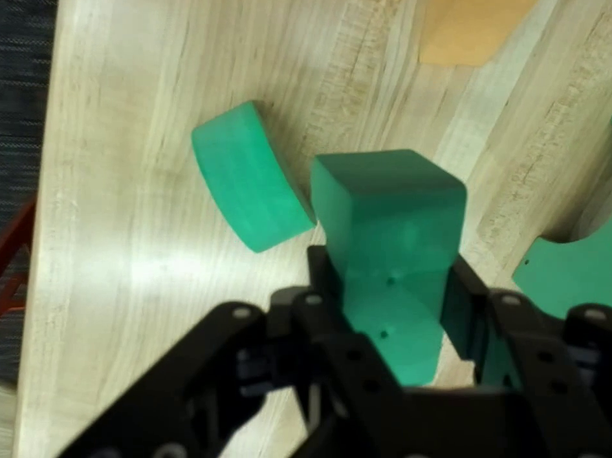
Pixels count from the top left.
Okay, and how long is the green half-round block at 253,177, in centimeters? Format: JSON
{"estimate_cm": 7.4}
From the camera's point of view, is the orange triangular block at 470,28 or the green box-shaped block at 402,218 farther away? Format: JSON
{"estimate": "orange triangular block"}
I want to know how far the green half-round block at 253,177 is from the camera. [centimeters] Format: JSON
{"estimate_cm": 23.1}
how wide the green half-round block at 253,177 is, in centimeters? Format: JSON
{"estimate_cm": 3.8}
